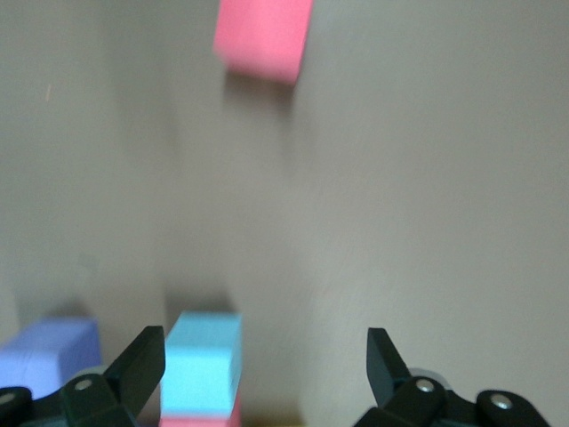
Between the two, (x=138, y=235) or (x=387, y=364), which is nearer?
(x=387, y=364)

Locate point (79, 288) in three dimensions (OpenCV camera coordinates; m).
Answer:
(-0.202, 0.069, 0.332)

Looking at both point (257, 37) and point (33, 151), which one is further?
point (33, 151)

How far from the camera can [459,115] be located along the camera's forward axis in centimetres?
30.2

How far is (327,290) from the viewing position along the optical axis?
331mm

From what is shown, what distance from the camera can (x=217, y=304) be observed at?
33.4 cm

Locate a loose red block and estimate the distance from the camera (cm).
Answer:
(264, 36), 23.5 cm

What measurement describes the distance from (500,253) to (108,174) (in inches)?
14.63

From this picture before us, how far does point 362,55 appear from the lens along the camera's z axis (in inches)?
11.55

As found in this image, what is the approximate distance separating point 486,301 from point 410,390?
28.0 cm

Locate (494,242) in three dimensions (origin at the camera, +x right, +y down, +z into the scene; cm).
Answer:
(19.5, 2.4, 32.2)

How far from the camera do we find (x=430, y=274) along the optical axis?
0.328m

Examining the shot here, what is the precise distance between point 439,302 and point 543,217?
12.3cm

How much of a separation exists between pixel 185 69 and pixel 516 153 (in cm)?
30.3

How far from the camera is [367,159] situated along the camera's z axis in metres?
0.309

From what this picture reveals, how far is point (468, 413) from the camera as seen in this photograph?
3.91 inches

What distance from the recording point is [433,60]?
0.963 ft

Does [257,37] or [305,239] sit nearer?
[257,37]
